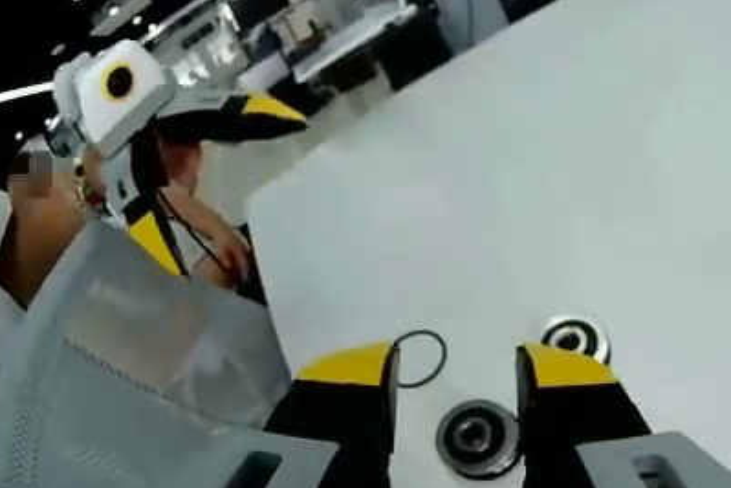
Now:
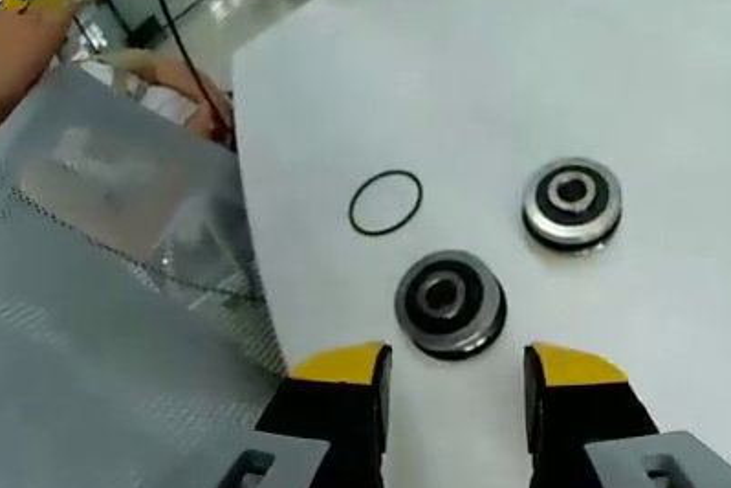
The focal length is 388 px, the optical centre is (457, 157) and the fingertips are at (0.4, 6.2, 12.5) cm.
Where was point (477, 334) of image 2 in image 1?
[503, 459]
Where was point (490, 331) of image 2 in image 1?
[514, 456]
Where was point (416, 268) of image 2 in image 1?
[450, 415]
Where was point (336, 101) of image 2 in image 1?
[357, 262]
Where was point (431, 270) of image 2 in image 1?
[463, 416]
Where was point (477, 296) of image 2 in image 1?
[501, 432]
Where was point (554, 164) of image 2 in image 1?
[552, 321]
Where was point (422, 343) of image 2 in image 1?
[461, 470]
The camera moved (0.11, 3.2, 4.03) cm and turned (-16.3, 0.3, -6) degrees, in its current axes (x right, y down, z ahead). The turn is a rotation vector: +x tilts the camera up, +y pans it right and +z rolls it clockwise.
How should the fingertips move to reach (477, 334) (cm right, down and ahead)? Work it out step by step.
In image 1: (503, 459)
Lens distortion: too large to triangulate
Depth ≈ 12.9 cm
Right of the camera ≈ 0.7 cm
Down from the camera ≈ 6.4 cm
From the fingertips = (right, down, depth) − fingertips = (0.7, 6.4, 12.9) − (0.4, 6.2, 12.5) = (0.3, 0.2, 0.4) cm
Between the fingers? yes
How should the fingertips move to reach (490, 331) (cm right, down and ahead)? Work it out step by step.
In image 1: (514, 456)
Lens distortion: too large to triangulate
Depth ≈ 13.1 cm
Right of the camera ≈ 1.2 cm
Down from the camera ≈ 6.3 cm
From the fingertips = (right, down, depth) − fingertips = (1.2, 6.3, 13.1) − (0.4, 6.2, 12.5) = (0.8, 0.1, 0.6) cm
Between the fingers? maybe
